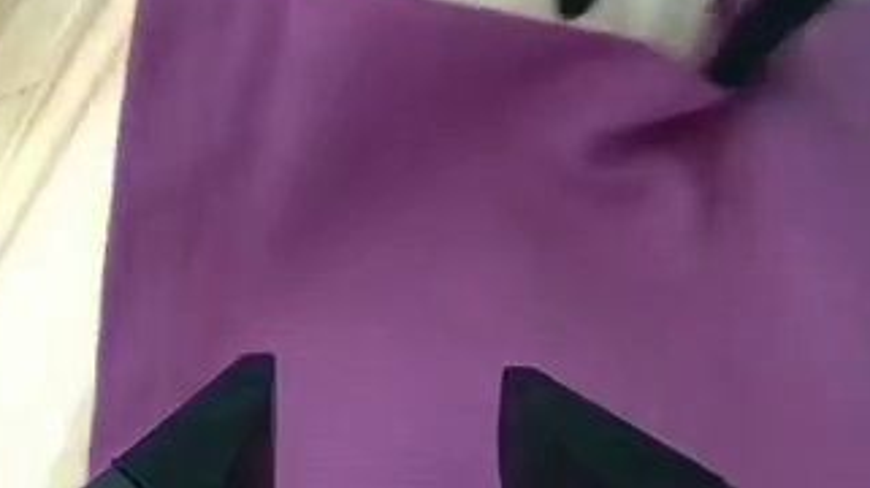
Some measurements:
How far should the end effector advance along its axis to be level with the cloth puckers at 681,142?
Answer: Approximately 6.7 cm.
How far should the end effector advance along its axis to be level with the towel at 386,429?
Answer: Approximately 4.3 cm.
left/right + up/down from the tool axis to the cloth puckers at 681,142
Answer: 6.1 cm right and 1.5 cm up to line up with the cloth puckers at 681,142.
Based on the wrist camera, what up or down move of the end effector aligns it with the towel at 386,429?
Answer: You need 3.3 cm down.
